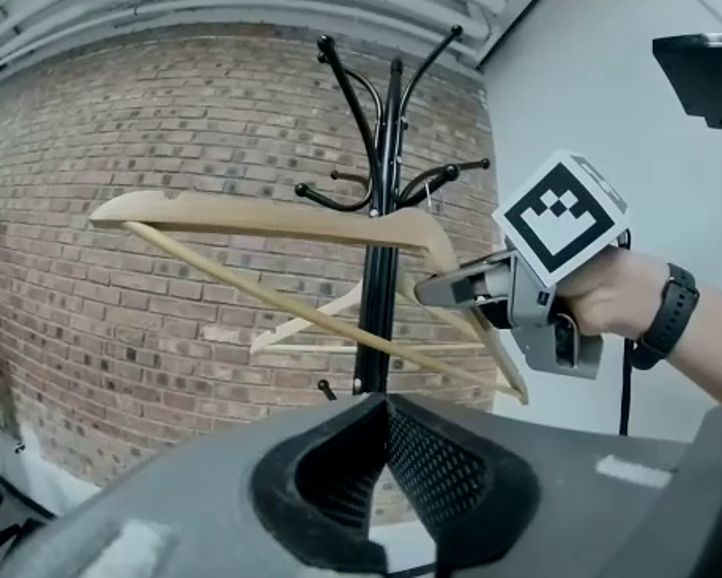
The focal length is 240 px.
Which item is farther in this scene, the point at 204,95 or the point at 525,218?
the point at 204,95

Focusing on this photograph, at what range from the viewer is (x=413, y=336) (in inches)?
30.40

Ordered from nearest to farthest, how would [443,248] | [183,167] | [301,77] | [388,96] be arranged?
1. [443,248]
2. [388,96]
3. [183,167]
4. [301,77]

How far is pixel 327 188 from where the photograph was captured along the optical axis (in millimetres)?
749

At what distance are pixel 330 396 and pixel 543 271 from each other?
0.389 m

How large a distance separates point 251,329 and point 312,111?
0.802 meters

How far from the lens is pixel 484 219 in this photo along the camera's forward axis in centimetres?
87.1

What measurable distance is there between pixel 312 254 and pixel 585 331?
0.682 meters

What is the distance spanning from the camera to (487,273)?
0.186m

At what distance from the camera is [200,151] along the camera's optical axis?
66.6 centimetres

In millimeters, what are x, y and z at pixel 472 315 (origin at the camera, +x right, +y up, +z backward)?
(117, -29, -233)

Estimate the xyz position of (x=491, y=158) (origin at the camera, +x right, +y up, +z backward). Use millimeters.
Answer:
(594, 607, -916)

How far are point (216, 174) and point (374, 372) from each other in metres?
0.784

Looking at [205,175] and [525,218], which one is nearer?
[525,218]

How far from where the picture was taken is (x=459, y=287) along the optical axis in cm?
20.3

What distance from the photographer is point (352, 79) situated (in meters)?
0.803

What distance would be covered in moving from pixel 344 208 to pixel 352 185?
486 millimetres

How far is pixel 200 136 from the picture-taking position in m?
0.668

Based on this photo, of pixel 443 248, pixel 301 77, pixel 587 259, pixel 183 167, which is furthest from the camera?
pixel 301 77

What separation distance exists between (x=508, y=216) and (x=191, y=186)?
878 millimetres

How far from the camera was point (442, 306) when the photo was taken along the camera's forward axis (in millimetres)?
218

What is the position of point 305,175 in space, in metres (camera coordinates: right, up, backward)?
(-0.189, 0.375, -0.736)

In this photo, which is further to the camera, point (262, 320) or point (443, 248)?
point (262, 320)
